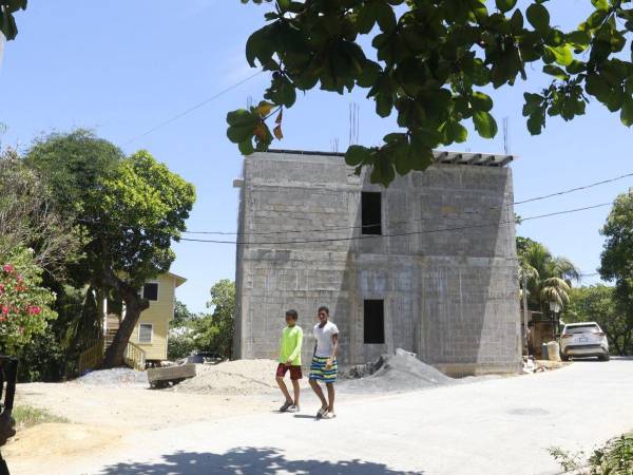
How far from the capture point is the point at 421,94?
3.75m

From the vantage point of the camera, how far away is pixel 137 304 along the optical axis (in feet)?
72.5

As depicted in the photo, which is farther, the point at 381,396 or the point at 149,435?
the point at 381,396

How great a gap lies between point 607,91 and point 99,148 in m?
19.3

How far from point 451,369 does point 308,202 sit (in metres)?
7.17

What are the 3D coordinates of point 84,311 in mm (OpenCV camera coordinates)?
(-9260, 2974, 24781)

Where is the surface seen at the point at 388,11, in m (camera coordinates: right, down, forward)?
(0.40, -1.26, 3.44)

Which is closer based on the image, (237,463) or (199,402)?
(237,463)

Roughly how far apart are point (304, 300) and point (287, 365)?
1026 cm

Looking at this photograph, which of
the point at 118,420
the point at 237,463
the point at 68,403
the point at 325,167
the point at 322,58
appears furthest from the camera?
the point at 325,167

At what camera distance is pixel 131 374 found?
19703 mm

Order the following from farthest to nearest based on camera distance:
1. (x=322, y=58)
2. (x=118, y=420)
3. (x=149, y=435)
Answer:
(x=118, y=420) > (x=149, y=435) > (x=322, y=58)

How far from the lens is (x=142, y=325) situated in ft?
127

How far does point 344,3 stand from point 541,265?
122ft

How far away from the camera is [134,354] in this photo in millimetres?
28188

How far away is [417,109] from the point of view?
375 centimetres

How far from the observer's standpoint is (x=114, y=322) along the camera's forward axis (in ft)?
116

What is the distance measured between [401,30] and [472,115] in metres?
0.98

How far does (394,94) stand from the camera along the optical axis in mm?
3896

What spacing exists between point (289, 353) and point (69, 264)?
14120 millimetres

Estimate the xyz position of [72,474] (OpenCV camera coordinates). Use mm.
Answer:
(-2084, 2021, 5289)

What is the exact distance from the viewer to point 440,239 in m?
20.9

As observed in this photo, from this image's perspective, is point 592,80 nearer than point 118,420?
Yes
